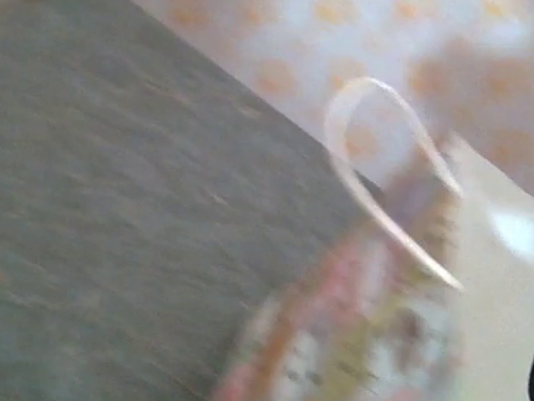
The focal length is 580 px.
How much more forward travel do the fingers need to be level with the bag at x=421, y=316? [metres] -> 0.132m in the pointing direction.
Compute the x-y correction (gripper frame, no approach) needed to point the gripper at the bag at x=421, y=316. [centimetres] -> You'd move 7.3cm right and 10.8cm down.
